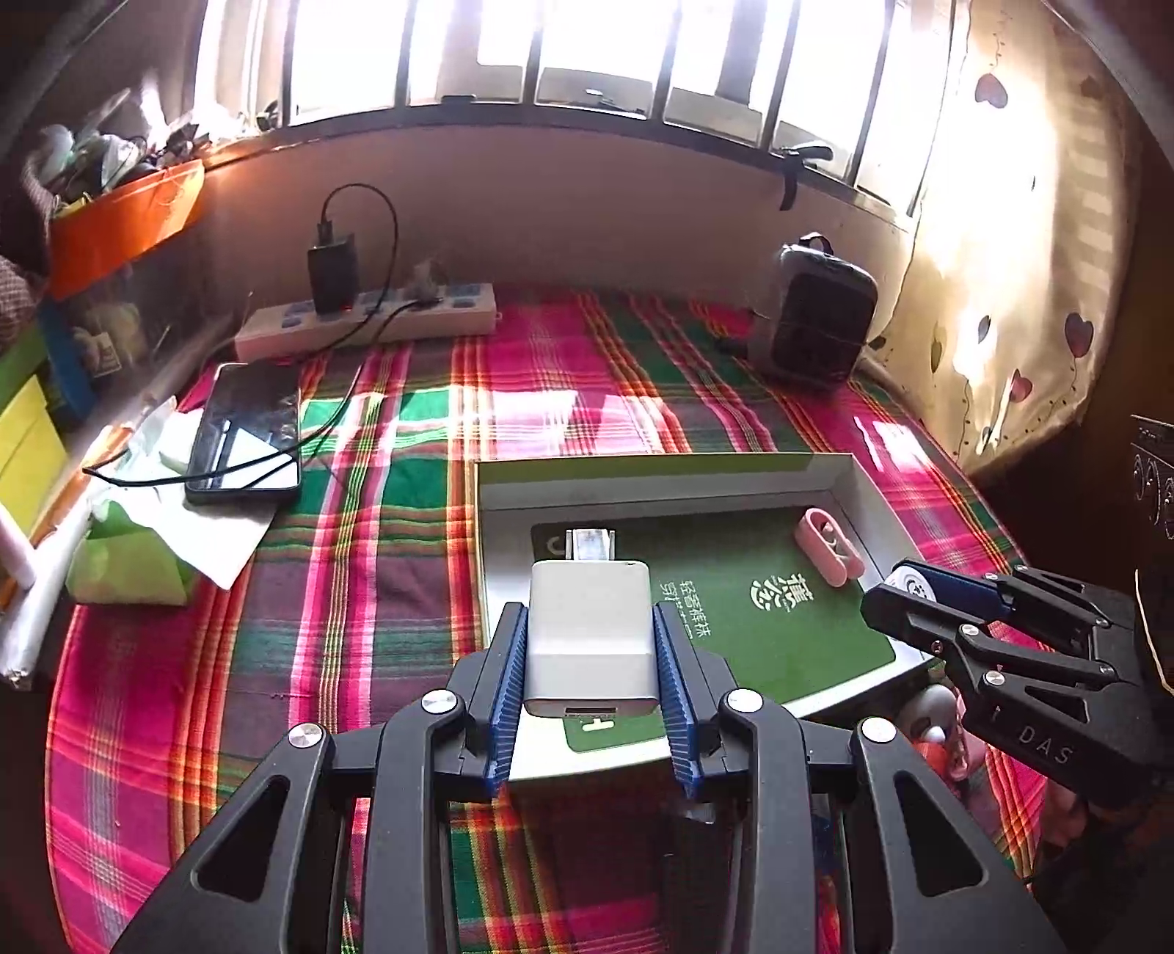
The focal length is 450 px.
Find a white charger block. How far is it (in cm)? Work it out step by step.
Pixel: (588, 630)
Edges: (527, 638), (652, 638)
Apparent span = 652 - 527 = 125 px
Actual span ≈ 3.1 cm
Distance = focal length · actual span / apparent span = 450 · 3.1 / 125 = 11.2 cm
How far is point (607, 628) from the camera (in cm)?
10.9
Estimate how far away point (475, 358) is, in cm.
35.0
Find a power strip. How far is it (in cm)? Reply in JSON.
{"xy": [283, 329], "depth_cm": 32.1}
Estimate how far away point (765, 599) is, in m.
0.221
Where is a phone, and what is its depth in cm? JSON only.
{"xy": [250, 412], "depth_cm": 24.3}
